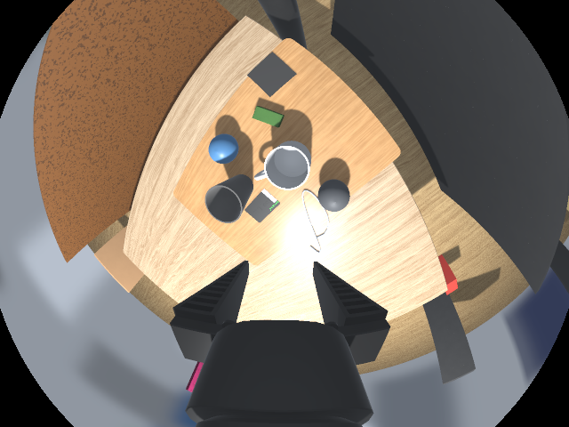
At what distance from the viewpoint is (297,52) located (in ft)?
0.913

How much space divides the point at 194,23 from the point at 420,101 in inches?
32.78

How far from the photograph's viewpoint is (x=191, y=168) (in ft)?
1.469

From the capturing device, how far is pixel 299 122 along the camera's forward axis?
1.161 feet

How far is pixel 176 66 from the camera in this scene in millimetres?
415

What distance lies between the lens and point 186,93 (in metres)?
0.349

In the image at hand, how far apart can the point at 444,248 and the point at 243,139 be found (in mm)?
1604

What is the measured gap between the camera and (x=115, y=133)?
0.412m

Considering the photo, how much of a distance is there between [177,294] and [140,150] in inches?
29.44

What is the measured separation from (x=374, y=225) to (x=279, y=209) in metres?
0.248

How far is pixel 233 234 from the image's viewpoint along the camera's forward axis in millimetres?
530

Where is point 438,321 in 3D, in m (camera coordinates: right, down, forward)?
(1.405, 0.984, 1.078)

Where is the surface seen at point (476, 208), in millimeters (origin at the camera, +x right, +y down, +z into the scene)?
(866, -22, 517)

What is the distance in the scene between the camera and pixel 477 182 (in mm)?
427

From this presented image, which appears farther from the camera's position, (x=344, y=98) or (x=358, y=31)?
(x=358, y=31)

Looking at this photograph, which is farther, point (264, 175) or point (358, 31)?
point (358, 31)

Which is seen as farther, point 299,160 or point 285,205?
point 285,205
